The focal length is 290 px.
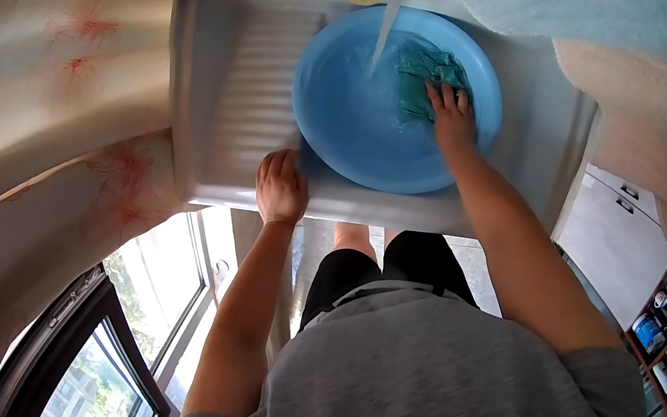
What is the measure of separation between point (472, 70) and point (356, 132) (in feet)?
0.864

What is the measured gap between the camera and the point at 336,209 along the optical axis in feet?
1.777

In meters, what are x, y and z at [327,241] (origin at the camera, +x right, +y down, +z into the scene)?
(-0.029, 0.160, 1.435)

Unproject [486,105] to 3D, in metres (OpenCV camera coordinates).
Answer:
(0.288, -0.203, 0.482)

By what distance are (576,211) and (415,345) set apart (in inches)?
55.65

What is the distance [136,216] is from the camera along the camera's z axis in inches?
14.76

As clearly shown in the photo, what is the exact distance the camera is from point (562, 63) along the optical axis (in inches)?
7.31

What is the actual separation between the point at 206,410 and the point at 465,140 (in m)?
0.550

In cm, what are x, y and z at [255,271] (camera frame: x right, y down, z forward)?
(-11.7, 9.2, 41.8)

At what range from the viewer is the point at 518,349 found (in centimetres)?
18.0

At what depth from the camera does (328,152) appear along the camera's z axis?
549mm

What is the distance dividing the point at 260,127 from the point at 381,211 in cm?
28.9

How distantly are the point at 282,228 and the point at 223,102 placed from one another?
11.18 inches

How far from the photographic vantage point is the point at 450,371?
0.187 metres

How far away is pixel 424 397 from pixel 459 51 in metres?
0.564

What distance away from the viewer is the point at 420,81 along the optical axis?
548 mm

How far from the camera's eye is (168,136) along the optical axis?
488mm

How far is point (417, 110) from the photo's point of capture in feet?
1.837
